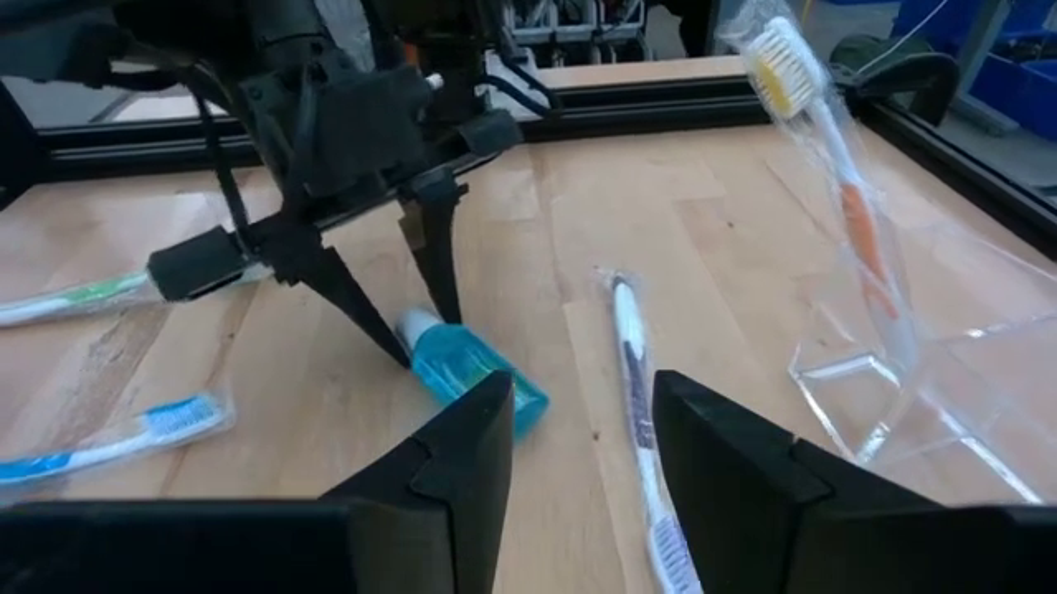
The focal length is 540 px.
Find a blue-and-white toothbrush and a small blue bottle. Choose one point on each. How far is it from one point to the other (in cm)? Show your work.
Blue-and-white toothbrush: pixel (174, 421), depth ≈ 24.0 cm
Small blue bottle: pixel (453, 357), depth ≈ 25.6 cm
Difference across the image ≈ 12.8 cm
Depth difference = 25.6 − 24.0 = 1.6 cm
Distance = √(difference across the image² + depth difference²) = √(12.8² + 1.6²) = 12.9 cm
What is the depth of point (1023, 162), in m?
2.017
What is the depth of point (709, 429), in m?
0.078
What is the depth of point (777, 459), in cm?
6.7
